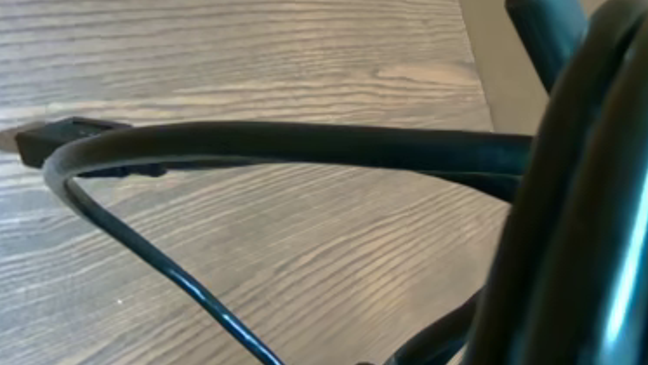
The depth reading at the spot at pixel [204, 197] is 18.7 inches.
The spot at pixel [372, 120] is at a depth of 25.4 inches.
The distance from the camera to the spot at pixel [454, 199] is 28.9 inches.
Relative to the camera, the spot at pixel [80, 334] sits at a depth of 15.4 inches.
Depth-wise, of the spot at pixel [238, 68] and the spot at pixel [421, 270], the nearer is the spot at pixel [238, 68].
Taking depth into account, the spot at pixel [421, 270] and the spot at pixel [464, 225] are 4.7 inches apart.
